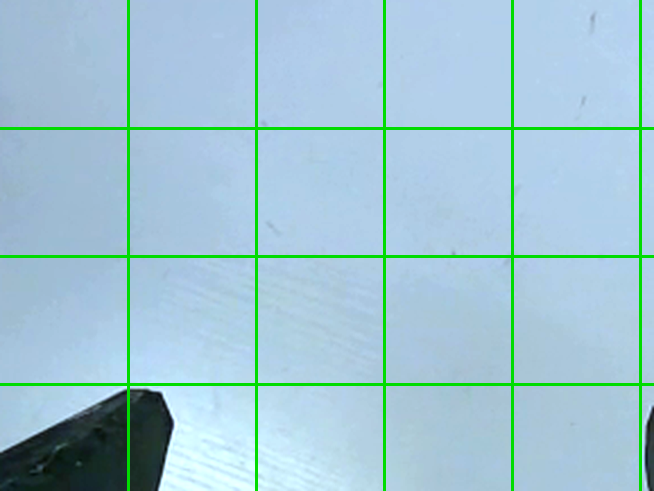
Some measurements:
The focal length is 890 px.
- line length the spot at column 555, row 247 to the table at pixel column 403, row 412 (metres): 0.117
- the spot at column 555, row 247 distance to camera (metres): 0.446
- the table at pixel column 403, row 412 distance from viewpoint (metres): 0.410
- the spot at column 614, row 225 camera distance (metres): 0.454
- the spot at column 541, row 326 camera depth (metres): 0.431
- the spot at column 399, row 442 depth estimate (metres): 0.405
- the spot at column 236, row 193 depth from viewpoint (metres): 0.445
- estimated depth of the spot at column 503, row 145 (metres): 0.466
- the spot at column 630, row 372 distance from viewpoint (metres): 0.425
